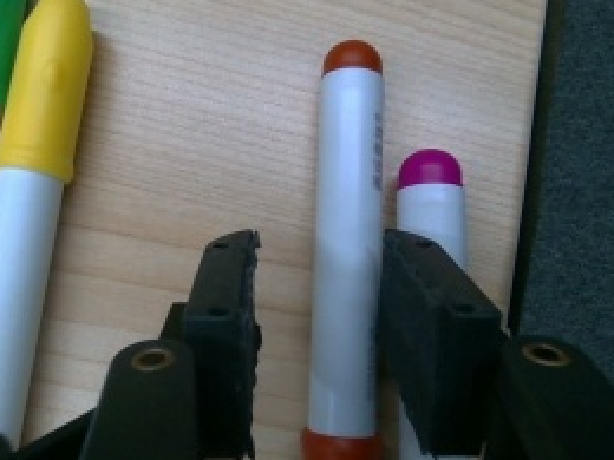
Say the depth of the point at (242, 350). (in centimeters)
Estimated at 7.1 cm.
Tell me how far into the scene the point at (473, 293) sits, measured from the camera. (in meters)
That's 0.075 m.
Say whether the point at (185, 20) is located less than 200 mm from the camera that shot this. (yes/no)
yes
